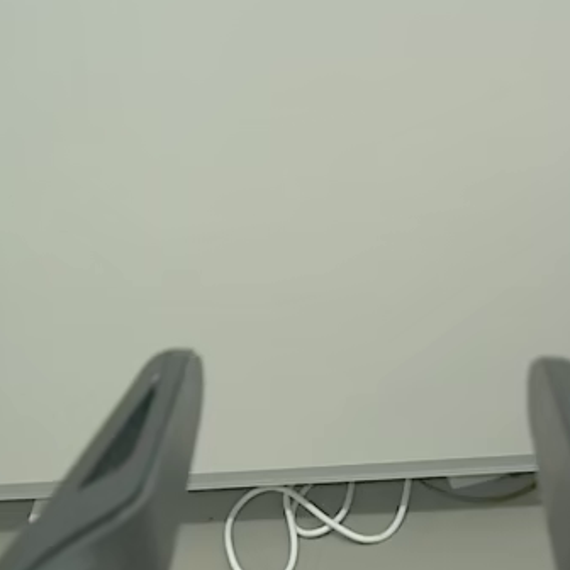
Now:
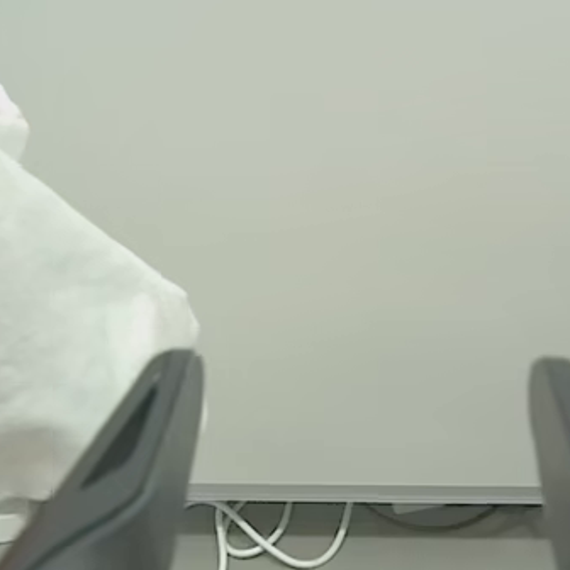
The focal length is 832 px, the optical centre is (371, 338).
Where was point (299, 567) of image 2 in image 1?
[365, 543]
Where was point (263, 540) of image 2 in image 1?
[330, 519]
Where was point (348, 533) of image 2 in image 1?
[409, 508]
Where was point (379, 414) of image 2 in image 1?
[429, 393]
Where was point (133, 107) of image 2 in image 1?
[185, 124]
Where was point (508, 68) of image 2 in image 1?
[527, 60]
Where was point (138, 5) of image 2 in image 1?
[185, 31]
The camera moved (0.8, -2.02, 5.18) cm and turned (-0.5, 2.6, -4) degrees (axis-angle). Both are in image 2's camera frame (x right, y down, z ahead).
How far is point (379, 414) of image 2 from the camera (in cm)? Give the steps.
In image 1: (429, 393)
Lens distortion: small
Without the rotation = (429, 393) rotated by (0.5, -2.6, 4) degrees = (387, 388)
Parallax in y = 388 - 414 = -26 px
Pixels from centre = 388 - 338 = 50 px
Depth = (focal length × move down - pixels from centre × move ahead) / parallax = (832 × (-2.02) - 50 × 5.18) / (-26) = (-1680.64 - 259) / (-26) = -1939.64 / (-26) = 74.6 cm
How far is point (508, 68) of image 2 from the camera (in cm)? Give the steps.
In image 1: (527, 60)
Lens distortion: small
Without the rotation = (527, 60) rotated by (0.5, -2.6, 4) degrees = (508, 64)
Parallax in y = 64 - 68 = -4 px, too small to triangulate
Depth by eye ≈ 59.8 cm
